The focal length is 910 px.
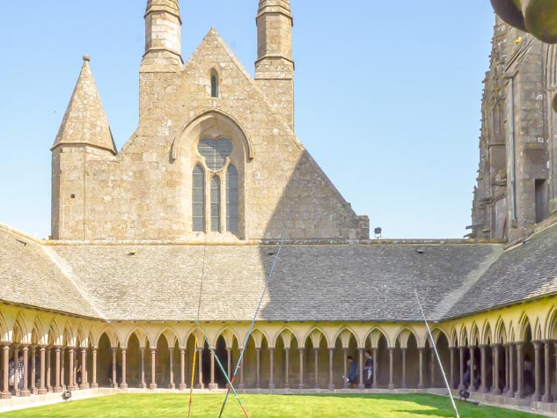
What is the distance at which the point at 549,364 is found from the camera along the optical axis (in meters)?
22.6

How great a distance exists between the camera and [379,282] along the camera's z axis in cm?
3409

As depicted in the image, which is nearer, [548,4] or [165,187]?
[548,4]

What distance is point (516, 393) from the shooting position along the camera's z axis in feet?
79.5

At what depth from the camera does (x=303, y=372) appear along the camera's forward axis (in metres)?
33.6

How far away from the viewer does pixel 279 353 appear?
34842mm

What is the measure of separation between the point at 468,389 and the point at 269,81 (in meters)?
20.1

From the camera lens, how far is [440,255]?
119 ft

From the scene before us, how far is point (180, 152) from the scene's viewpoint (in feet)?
131

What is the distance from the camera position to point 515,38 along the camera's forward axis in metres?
35.5

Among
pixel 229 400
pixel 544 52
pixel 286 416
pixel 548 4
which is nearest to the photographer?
pixel 548 4

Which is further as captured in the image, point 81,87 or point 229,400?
point 81,87

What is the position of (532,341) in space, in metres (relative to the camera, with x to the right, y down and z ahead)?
(6.52, 3.40, 23.59)

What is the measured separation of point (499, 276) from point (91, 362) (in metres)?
15.1

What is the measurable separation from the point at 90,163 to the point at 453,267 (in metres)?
16.1

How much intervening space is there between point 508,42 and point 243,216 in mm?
13178

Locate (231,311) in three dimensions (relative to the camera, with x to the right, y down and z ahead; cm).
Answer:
(-166, 367, 3254)

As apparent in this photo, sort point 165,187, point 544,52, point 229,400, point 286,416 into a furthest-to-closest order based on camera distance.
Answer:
point 165,187 > point 544,52 > point 229,400 > point 286,416

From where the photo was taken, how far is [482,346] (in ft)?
91.8

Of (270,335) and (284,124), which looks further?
(284,124)

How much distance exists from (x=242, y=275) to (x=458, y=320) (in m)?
8.71

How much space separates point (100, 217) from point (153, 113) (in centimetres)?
518

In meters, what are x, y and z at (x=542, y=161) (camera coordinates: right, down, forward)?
(9.40, -1.69, 32.73)
